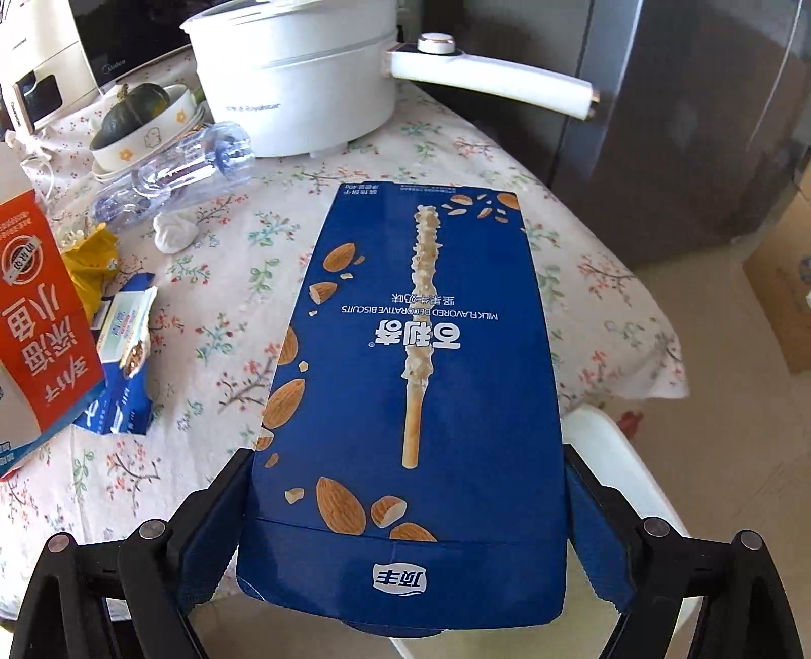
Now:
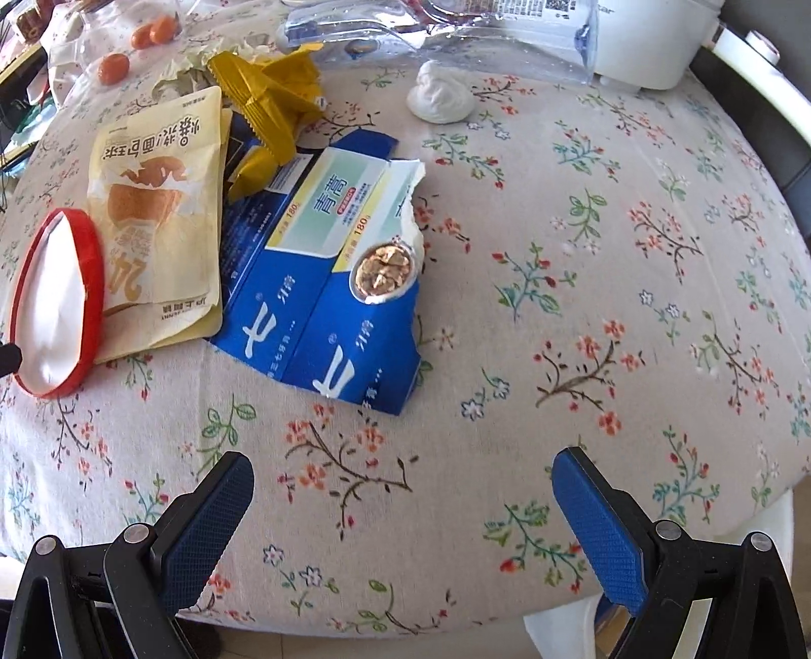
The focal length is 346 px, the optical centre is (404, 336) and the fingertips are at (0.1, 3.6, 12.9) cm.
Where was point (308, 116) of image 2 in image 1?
[108, 274]
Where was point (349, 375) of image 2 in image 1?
[121, 419]
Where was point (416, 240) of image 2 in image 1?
[146, 337]
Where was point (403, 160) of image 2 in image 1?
[150, 289]
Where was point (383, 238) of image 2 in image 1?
[135, 341]
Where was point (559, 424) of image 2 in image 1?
[233, 420]
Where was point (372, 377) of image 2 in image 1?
[130, 417]
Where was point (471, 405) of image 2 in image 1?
[182, 422]
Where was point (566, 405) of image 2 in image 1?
[237, 408]
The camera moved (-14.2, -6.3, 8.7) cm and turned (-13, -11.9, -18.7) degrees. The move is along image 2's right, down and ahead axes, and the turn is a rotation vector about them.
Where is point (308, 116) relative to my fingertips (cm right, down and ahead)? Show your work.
In image 1: (108, 274)
Lens distortion: too large to triangulate
Depth ≈ 18.2 cm
Right of the camera ≈ -6.1 cm
Down from the camera ≈ -14.0 cm
From the fingertips = (right, down, depth) - fingertips = (-6.1, -14.0, 18.2) - (0.1, 3.6, 12.9) = (-6.2, -17.6, 5.3) cm
Is that point where the fingertips would close? no
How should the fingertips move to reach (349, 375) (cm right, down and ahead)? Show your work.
In image 1: (121, 419)
Lens distortion: too large to triangulate
Depth ≈ 13.9 cm
Right of the camera = (x - centre x) · depth / focal length = (349 - 404) · 13.9 / 346 = -2.2 cm
Down from the camera = (y - centre y) · depth / focal length = (375 - 336) · 13.9 / 346 = 1.6 cm
From the fingertips = (right, down, depth) - fingertips = (-2.2, 1.6, 13.9) - (0.1, 3.6, 12.9) = (-2.3, -2.0, 1.0) cm
Is that point where the fingertips would close? maybe
